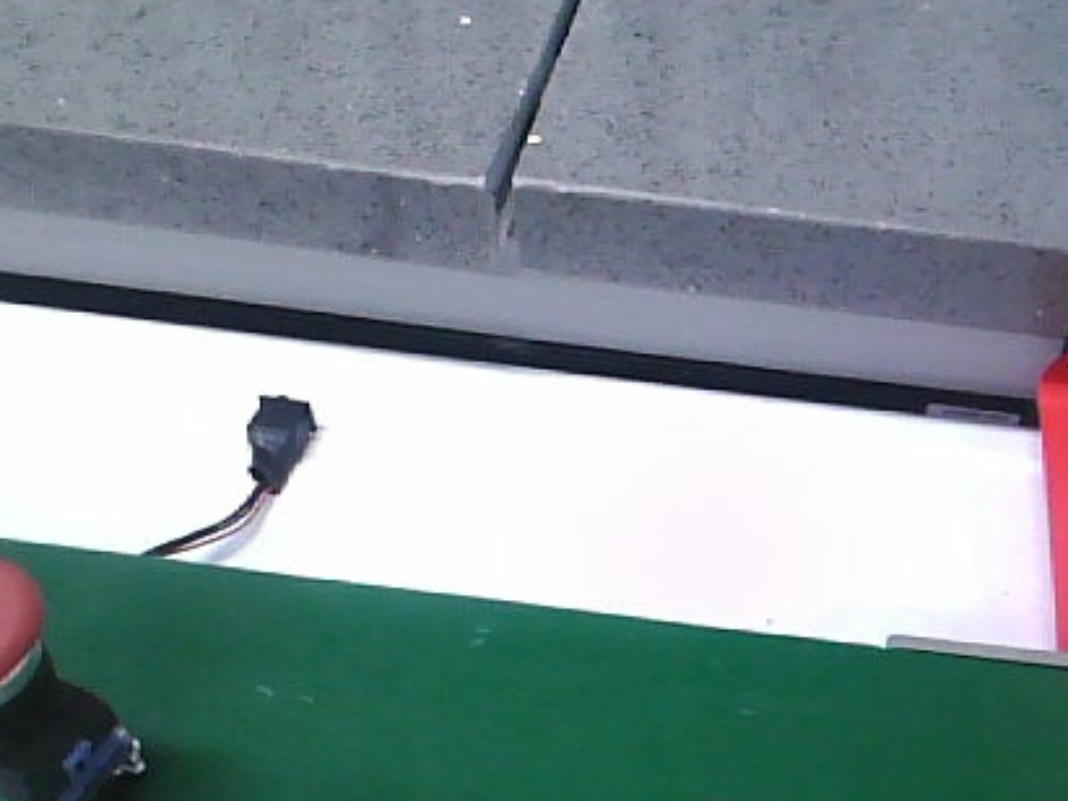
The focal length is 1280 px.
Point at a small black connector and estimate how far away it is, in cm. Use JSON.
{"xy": [281, 427], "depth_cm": 49.1}
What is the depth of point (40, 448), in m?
0.50
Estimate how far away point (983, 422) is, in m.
0.53
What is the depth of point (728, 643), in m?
0.37
